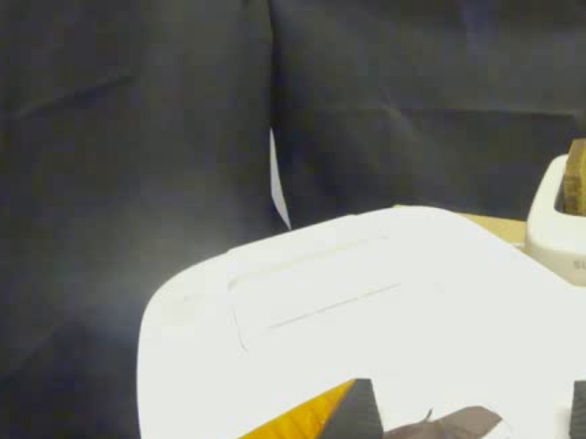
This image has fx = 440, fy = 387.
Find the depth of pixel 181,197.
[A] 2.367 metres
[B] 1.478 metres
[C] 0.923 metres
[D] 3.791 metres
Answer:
C
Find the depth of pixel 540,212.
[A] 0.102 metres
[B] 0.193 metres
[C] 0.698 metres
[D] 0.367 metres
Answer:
D
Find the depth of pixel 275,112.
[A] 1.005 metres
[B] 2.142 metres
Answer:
A
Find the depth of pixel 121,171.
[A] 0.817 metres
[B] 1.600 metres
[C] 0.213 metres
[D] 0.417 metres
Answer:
A
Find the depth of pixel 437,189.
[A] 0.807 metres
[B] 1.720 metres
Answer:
A
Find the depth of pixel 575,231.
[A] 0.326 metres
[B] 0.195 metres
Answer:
A
